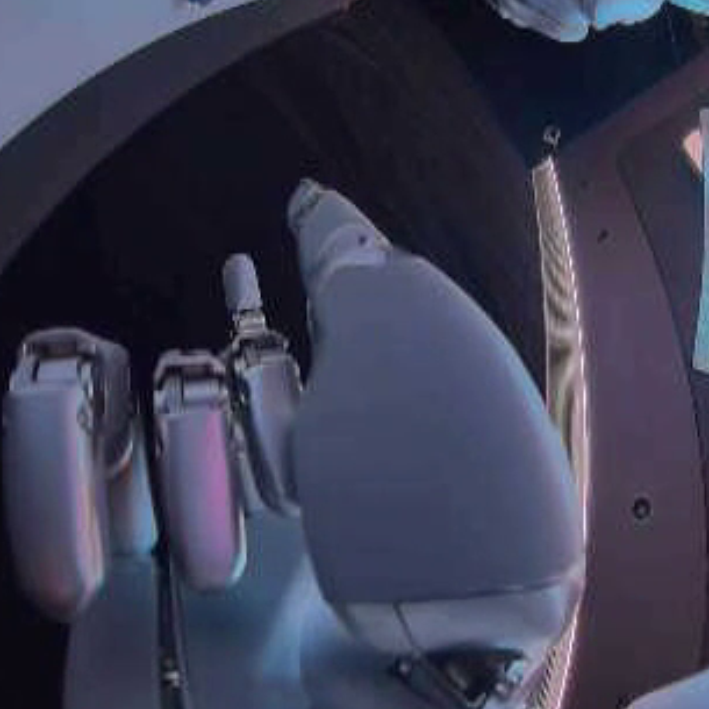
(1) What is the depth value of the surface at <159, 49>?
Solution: Approx. 0.178 metres.
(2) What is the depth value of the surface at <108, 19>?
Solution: Approx. 0.109 metres.
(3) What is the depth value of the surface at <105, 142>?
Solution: Approx. 0.199 metres.
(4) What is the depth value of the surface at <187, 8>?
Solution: Approx. 0.165 metres.
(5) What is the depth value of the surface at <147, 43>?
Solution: Approx. 0.157 metres.
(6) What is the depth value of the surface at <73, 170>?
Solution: Approx. 0.178 metres.
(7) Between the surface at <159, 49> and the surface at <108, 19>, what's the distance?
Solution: Approx. 0.079 metres.
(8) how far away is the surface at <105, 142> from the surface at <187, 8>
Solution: Approx. 0.122 metres.
